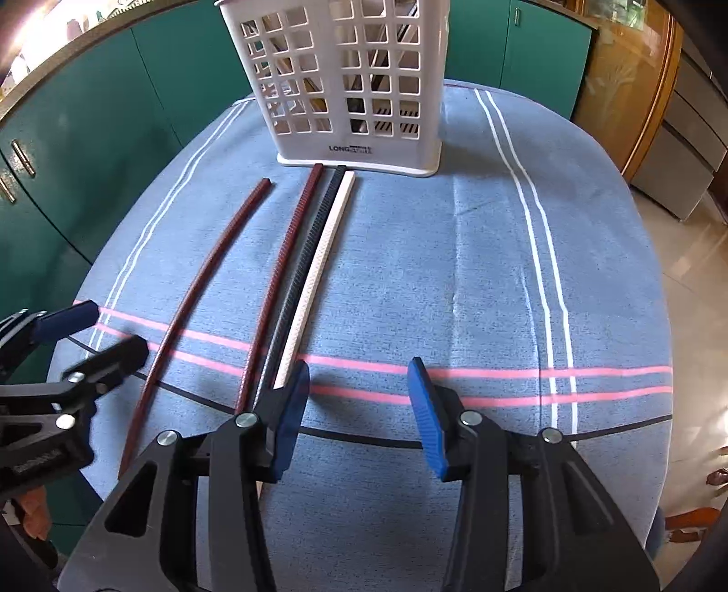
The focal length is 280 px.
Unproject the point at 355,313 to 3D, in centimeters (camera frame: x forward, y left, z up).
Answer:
(14.4, 0.3, -0.9)

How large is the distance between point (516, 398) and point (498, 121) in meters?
0.261

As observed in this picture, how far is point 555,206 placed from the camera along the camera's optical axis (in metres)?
0.169

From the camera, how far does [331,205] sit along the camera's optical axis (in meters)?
0.184

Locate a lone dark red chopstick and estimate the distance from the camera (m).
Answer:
[183, 308], 0.150 m

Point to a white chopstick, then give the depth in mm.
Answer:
(319, 269), 153 mm

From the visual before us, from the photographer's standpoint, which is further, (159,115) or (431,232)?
(159,115)

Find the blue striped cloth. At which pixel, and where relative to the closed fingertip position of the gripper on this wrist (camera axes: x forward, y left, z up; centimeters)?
(455, 273), offset (2.2, -5.2, 4.9)

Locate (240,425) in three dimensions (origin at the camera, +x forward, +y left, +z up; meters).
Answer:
(0.069, 0.035, -0.037)

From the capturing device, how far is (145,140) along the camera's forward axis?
42.2 cm

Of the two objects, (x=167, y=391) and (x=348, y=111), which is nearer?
(x=167, y=391)

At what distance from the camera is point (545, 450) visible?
56 mm

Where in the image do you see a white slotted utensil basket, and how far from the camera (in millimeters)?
[346, 82], 139 millimeters

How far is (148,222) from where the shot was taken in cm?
20.1

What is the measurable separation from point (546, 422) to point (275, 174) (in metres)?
0.251

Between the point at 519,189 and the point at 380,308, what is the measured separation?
14.7cm

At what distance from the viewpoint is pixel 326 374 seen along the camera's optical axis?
13.0 centimetres

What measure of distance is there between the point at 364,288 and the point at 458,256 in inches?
2.33

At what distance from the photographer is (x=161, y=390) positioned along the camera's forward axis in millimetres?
127

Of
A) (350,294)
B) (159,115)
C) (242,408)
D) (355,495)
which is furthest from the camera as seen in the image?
(159,115)

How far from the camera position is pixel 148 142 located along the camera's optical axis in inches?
17.00
